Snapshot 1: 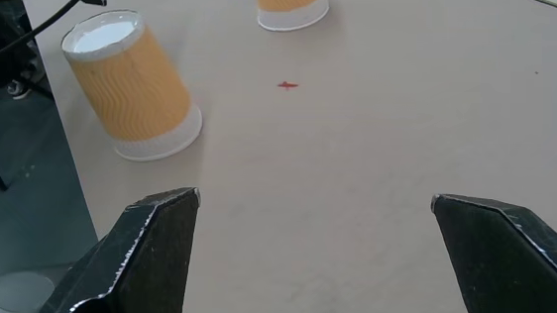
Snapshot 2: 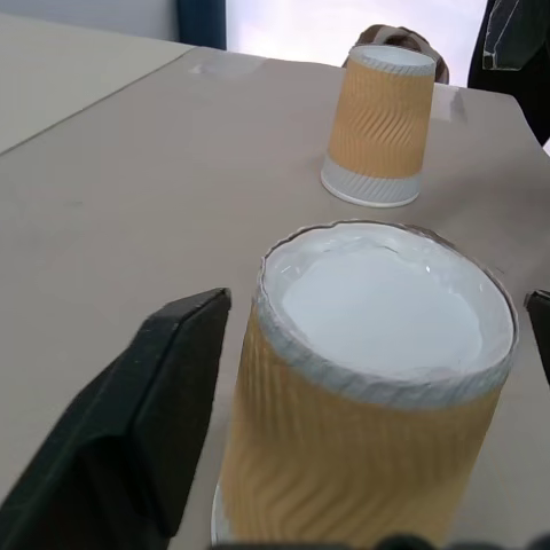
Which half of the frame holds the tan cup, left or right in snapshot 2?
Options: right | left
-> right
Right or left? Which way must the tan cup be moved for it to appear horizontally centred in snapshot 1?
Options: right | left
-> right
